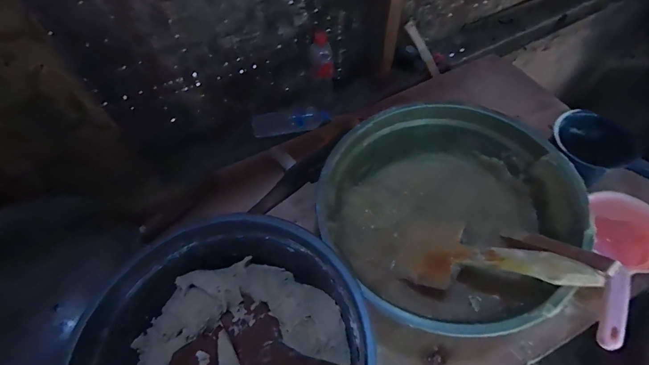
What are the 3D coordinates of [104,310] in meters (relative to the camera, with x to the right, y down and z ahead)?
(-0.331, 0.193, 0.516)

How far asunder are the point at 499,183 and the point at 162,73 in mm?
792

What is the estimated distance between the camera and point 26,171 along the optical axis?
77.2 centimetres

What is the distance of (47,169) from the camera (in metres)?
0.803

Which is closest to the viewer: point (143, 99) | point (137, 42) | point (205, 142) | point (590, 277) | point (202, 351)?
point (590, 277)

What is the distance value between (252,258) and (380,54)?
2.329ft

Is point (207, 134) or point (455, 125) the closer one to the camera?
point (455, 125)

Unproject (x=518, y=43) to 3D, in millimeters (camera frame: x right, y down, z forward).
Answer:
(676, -486, 1196)

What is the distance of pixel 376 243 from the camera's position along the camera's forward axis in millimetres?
655

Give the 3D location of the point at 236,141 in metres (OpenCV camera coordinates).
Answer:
(-0.278, -0.131, 1.086)

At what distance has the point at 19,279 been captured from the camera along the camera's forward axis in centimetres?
57.7

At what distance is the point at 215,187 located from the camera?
790mm

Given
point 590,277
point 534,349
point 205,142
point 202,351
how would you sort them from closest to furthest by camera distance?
1. point 590,277
2. point 202,351
3. point 534,349
4. point 205,142

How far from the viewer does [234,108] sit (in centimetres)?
100.8

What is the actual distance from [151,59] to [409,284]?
73.2 centimetres

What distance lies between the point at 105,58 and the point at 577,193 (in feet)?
3.021

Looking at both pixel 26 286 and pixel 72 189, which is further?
pixel 72 189

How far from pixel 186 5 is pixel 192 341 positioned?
25.95 inches

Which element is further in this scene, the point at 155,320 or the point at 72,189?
the point at 72,189

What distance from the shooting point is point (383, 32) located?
3.188ft

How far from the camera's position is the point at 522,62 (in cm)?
127.5

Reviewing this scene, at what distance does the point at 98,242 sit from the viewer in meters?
0.628

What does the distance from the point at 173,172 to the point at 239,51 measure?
44.2 cm
